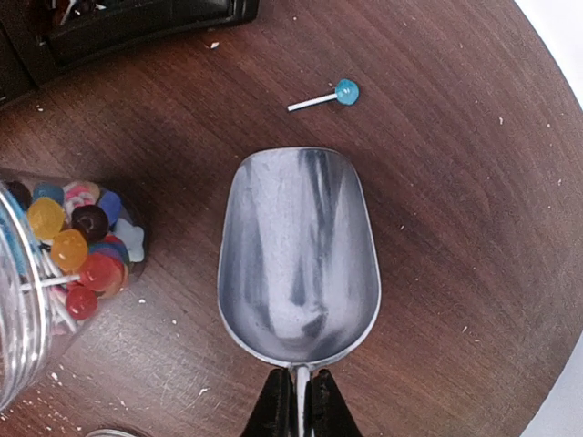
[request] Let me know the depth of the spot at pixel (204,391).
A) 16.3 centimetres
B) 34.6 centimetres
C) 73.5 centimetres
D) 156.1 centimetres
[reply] A
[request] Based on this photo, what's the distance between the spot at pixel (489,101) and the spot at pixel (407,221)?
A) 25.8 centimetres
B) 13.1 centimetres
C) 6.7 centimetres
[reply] B
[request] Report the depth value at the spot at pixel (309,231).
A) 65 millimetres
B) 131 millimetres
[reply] B
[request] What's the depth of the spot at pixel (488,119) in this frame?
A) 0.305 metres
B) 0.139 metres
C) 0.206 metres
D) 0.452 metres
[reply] C
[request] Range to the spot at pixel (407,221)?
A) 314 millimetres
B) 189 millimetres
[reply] B
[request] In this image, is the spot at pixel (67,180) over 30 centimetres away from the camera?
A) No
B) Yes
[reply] A
